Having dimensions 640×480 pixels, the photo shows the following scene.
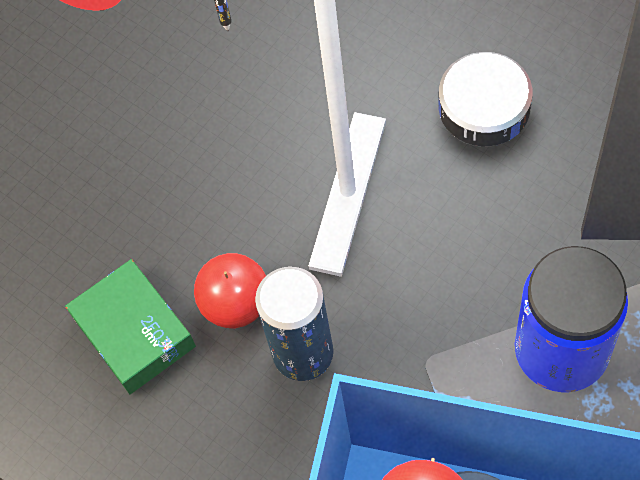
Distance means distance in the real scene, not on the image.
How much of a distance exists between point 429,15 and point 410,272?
0.887 ft

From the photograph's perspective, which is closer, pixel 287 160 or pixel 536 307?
pixel 536 307

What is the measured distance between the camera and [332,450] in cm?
101.5

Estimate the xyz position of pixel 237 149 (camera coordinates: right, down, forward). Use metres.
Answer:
(-0.077, -0.084, 1.265)

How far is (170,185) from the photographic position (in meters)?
1.255

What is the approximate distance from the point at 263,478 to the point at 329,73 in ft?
1.137

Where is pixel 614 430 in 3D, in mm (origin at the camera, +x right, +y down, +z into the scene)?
(207, 134, 953)

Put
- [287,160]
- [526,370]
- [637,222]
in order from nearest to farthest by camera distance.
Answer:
[637,222] → [526,370] → [287,160]

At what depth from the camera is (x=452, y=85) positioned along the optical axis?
123.6 cm

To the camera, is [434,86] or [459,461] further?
[434,86]

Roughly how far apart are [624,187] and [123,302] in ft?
1.442

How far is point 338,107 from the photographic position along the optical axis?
3.533ft

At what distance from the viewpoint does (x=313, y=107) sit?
1278 mm

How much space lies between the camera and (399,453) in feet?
3.696

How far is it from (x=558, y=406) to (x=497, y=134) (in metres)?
0.253

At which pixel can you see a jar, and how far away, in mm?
(570, 318), 1027 mm

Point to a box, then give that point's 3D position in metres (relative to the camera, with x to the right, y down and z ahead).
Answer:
[131,326], at (-0.162, 0.074, 1.165)

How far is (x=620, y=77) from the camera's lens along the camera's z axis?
0.872 m

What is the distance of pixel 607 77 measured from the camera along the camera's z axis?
1268 mm
